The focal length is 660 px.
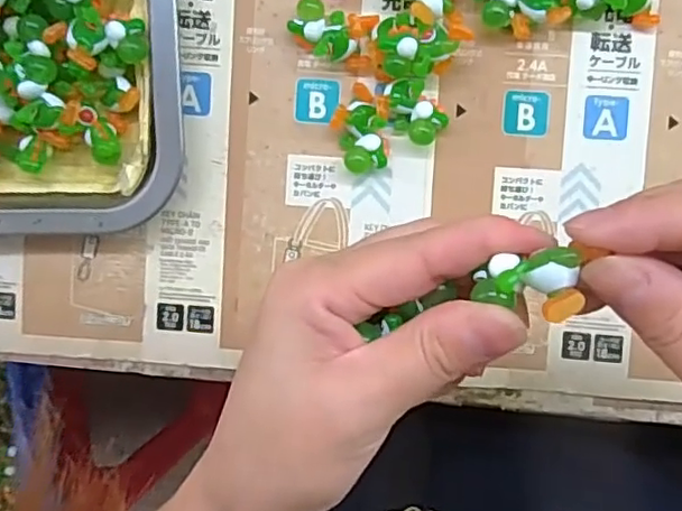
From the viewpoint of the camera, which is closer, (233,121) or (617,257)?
(617,257)

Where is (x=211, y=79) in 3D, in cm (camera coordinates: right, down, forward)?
(-6.0, -8.3, 30.7)

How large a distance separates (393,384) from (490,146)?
0.154 meters

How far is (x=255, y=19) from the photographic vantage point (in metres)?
0.299

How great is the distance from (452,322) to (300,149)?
152 millimetres

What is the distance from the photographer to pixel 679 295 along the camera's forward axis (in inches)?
6.23

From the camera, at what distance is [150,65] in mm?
288

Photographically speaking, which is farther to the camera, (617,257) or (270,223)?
(270,223)

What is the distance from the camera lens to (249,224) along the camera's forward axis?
1.031 feet

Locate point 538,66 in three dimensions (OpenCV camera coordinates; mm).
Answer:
(90, -86, 286)

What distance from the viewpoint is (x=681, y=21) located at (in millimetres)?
274

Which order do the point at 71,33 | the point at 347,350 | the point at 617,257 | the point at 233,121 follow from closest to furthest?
the point at 617,257 < the point at 347,350 < the point at 71,33 < the point at 233,121

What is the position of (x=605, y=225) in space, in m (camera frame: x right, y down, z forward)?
(0.065, -0.007, 0.158)

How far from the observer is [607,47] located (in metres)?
0.281

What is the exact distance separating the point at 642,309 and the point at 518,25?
0.159 m

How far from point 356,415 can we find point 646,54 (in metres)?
0.212

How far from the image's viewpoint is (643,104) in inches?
11.14

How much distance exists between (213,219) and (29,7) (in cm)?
11.9

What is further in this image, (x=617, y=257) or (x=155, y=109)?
(x=155, y=109)

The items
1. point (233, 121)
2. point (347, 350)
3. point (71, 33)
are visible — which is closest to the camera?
point (347, 350)

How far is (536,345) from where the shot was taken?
31.0 cm

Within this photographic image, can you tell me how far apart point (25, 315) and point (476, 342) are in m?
0.248

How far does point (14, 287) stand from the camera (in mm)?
336
